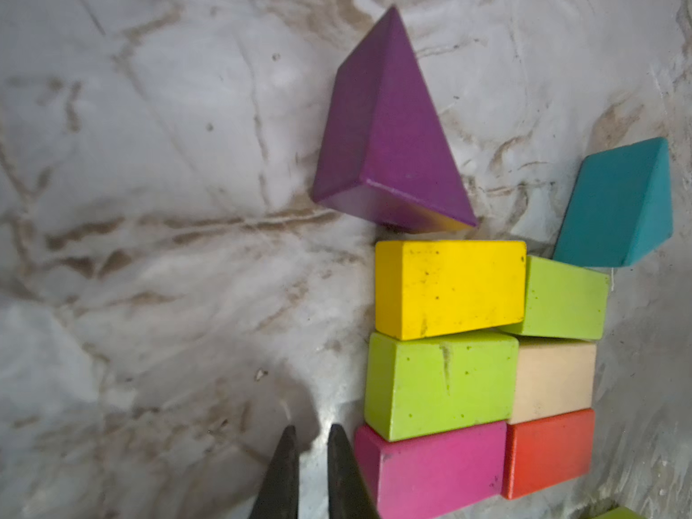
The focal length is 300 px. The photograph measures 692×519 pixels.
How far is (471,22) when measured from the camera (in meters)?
0.128

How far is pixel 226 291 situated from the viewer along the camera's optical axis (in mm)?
84

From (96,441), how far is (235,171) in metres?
0.075

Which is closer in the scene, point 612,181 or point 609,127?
point 612,181

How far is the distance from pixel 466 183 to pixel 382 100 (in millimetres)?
70

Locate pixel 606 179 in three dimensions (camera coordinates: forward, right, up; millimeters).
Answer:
(155, 119, 35)

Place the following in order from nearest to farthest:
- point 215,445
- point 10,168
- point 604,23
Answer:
point 10,168
point 215,445
point 604,23

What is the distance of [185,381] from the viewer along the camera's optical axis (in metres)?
0.079

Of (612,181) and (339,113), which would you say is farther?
(612,181)

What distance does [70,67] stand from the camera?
0.065m

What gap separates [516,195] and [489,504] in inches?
5.25

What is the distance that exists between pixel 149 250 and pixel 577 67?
8.08 inches

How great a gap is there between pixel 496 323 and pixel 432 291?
1.35 inches

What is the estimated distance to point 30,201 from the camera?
61mm

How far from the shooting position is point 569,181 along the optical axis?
0.541 feet

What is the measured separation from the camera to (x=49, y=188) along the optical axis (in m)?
0.063

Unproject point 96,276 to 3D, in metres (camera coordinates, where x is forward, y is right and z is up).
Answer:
(0.068, -0.062, -0.004)

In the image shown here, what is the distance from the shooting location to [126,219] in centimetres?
7.1

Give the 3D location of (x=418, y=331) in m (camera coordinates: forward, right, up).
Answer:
(0.100, 0.022, -0.022)

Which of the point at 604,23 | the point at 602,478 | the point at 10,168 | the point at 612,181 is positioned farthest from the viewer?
the point at 602,478

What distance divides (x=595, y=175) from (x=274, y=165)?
0.516ft

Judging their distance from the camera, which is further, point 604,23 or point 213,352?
point 604,23

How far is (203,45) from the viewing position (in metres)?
0.079
